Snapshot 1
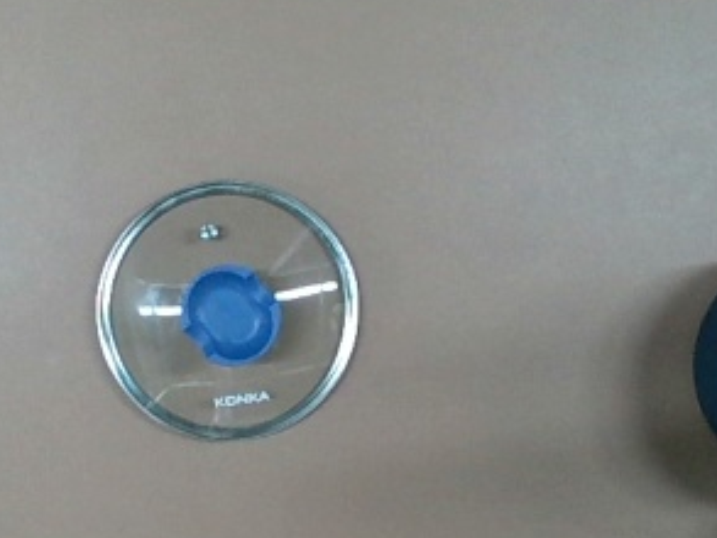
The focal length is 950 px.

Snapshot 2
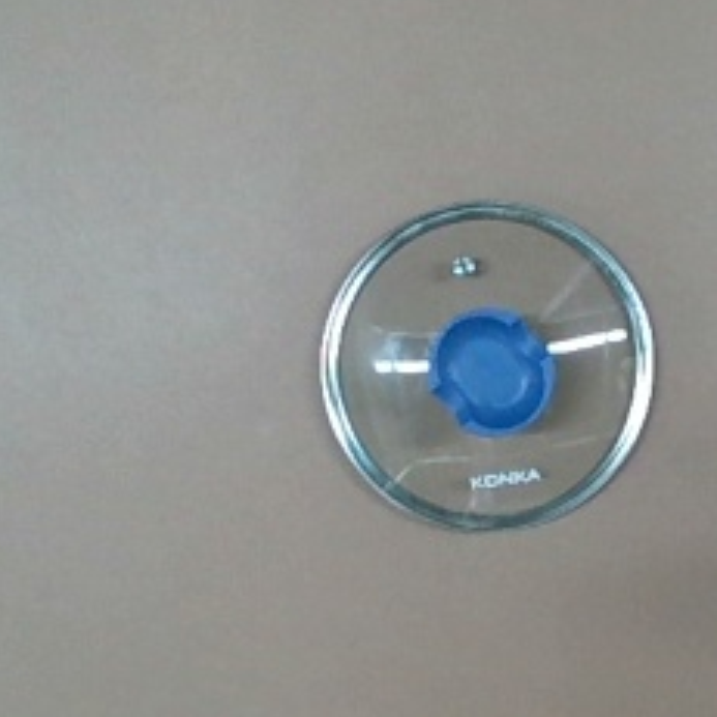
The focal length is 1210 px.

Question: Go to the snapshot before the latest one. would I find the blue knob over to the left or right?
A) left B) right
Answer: A

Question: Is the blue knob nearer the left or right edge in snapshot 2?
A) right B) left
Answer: A

